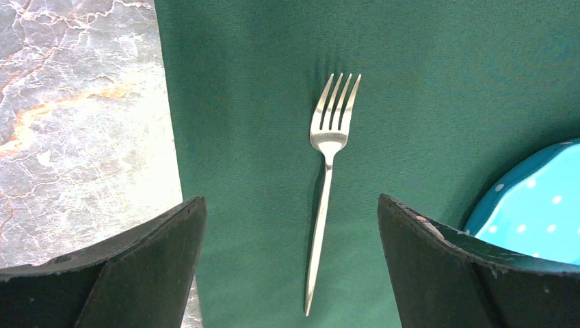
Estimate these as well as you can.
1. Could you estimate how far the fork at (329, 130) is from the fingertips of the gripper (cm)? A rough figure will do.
It measures 7 cm.
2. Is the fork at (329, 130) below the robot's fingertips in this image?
No.
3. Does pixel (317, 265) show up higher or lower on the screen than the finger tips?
In the photo, pixel (317, 265) appears lower than the finger tips.
